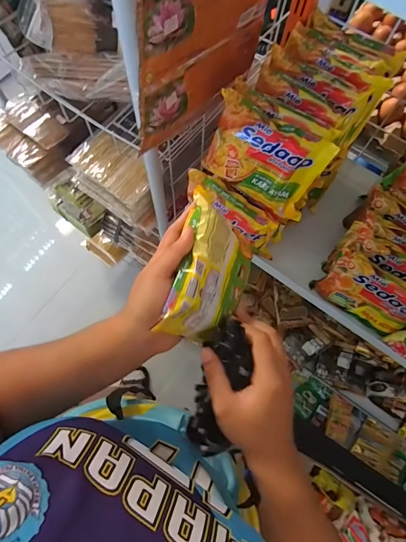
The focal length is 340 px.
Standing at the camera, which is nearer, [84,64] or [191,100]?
[191,100]

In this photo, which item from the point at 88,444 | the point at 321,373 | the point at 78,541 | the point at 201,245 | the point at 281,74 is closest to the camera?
the point at 78,541

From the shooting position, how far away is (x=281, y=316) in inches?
34.36

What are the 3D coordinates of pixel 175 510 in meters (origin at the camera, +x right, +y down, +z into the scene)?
(-0.020, 0.172, 0.241)

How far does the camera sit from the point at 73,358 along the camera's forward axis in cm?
32.0

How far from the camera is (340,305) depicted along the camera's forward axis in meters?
0.511

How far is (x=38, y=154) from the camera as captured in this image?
70.2 cm

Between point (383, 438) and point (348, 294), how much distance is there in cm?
91.3

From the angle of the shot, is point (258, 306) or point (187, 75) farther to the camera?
point (258, 306)

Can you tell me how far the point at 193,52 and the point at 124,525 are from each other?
44.6 centimetres

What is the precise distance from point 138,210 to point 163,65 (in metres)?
0.280

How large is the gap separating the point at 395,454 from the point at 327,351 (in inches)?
22.71

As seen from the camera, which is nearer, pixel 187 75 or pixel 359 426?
pixel 187 75

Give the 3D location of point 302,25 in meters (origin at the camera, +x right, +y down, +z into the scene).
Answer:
(0.146, -0.358, 0.489)

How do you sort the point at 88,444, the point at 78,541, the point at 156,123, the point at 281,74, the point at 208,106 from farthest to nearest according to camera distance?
the point at 208,106, the point at 281,74, the point at 156,123, the point at 88,444, the point at 78,541

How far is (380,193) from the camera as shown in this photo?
49.4 centimetres

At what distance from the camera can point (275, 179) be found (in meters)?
0.435

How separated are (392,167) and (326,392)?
0.901 meters

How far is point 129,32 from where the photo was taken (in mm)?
306

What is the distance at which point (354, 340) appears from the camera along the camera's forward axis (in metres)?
0.831

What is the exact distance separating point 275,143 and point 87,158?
0.357 meters

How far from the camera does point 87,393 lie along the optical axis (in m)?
0.337

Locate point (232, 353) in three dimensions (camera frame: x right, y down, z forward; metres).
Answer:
(0.028, 0.077, 0.314)
